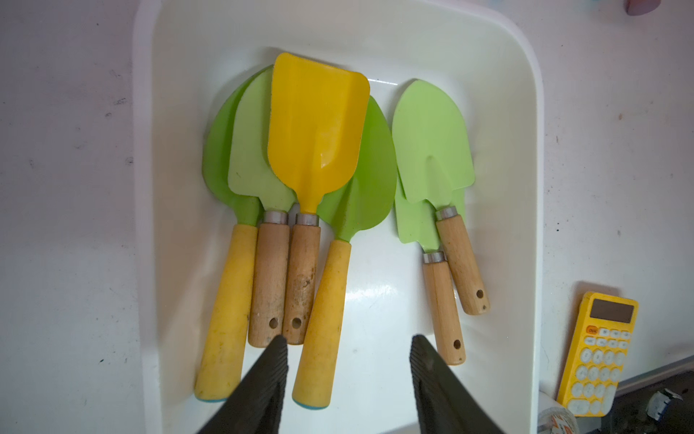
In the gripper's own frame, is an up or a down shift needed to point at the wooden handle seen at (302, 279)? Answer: down
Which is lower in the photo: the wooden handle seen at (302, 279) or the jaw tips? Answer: the jaw tips
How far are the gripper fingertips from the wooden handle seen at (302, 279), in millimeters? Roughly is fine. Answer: approximately 85 millimetres
